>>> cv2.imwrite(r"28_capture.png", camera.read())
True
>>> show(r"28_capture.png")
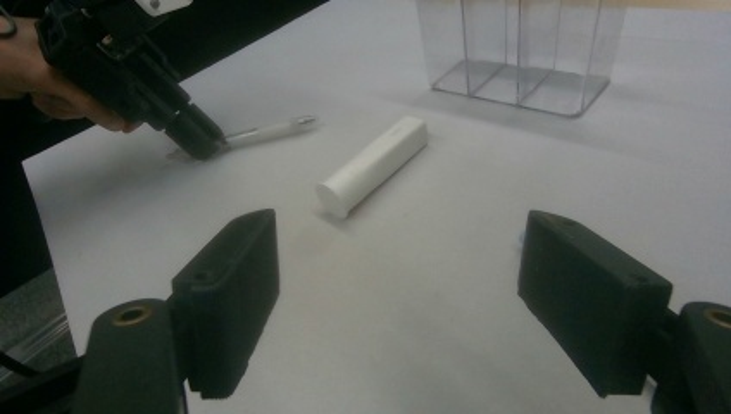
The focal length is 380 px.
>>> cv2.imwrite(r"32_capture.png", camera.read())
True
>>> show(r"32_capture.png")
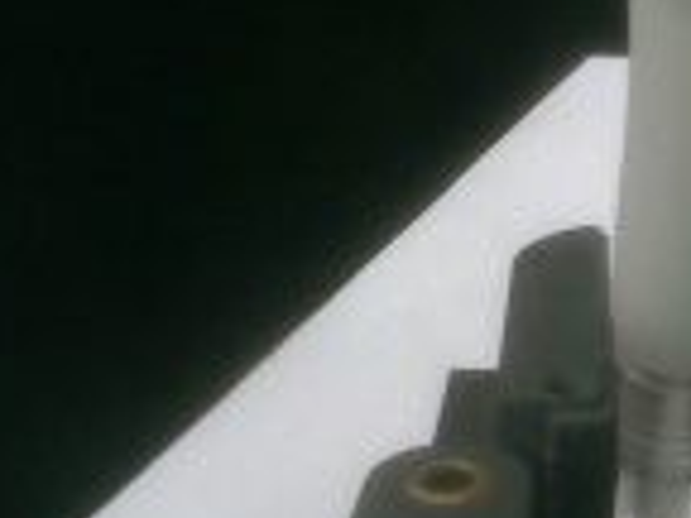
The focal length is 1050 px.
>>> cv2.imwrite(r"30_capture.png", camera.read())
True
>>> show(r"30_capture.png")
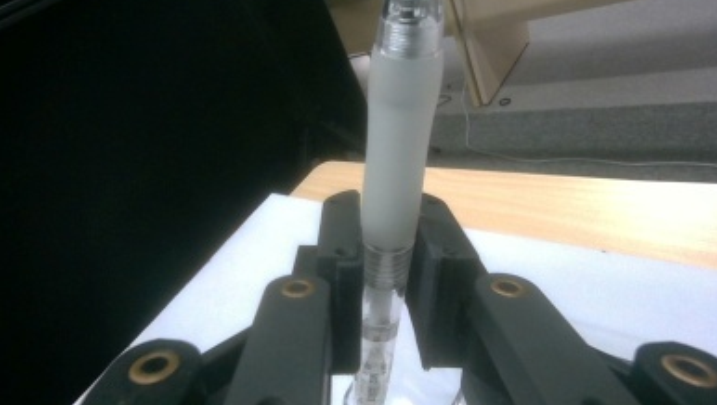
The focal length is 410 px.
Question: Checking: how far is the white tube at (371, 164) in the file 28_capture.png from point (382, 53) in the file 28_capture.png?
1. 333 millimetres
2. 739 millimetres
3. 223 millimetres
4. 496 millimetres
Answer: 3. 223 millimetres

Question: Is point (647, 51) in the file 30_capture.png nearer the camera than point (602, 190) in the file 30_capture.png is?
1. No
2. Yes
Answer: 1. No

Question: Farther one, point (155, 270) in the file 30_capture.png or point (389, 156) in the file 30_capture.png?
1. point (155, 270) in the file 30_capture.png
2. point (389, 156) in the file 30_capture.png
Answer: 1. point (155, 270) in the file 30_capture.png

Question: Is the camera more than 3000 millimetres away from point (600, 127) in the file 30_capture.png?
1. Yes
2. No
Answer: 2. No

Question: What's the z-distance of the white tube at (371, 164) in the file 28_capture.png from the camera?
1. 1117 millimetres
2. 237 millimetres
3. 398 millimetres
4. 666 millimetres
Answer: 2. 237 millimetres

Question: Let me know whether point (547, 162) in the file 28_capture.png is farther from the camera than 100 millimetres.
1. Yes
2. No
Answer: 1. Yes

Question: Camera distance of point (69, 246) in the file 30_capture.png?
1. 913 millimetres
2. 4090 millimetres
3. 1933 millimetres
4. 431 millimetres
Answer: 1. 913 millimetres

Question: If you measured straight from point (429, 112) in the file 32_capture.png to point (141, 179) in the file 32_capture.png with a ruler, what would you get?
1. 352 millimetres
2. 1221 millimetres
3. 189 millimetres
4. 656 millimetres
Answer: 1. 352 millimetres

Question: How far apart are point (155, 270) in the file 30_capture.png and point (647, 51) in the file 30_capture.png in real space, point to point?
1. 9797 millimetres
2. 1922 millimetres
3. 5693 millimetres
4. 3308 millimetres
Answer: 2. 1922 millimetres

